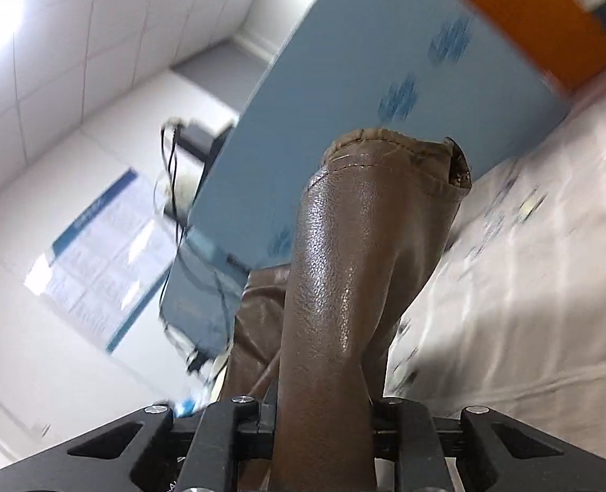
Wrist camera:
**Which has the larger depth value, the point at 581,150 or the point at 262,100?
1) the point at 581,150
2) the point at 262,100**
2)

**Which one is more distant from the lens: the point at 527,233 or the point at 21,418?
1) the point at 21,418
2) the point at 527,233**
1)

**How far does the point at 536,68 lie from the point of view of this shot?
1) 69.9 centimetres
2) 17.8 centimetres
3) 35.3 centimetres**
3)

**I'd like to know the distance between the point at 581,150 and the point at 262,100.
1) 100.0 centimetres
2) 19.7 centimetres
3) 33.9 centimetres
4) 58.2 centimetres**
3)

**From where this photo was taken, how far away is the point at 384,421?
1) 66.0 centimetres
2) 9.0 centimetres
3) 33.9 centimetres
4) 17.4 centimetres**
2)

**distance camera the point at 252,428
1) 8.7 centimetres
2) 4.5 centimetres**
1)

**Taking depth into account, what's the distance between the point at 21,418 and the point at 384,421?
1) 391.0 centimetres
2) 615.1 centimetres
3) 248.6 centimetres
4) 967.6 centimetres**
3)

